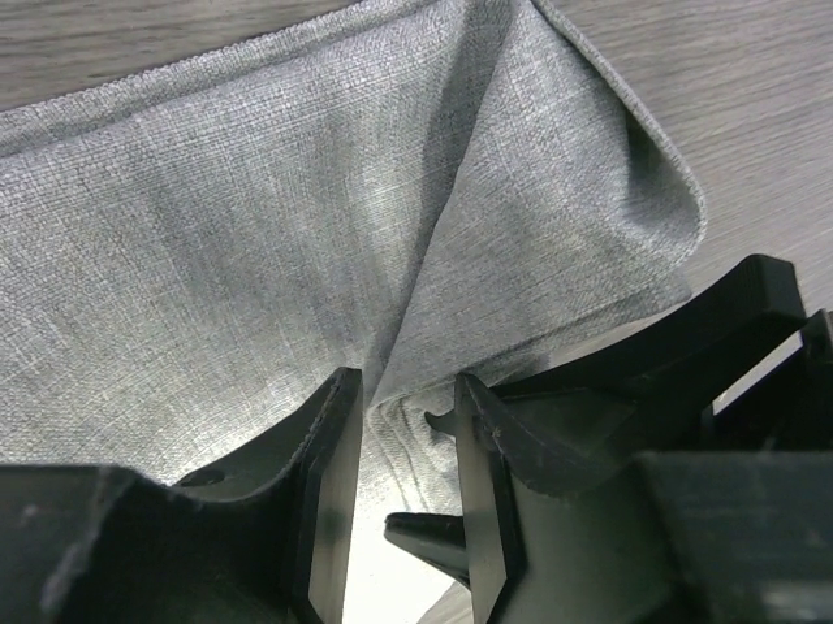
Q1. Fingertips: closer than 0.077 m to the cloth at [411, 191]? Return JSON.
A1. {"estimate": true}

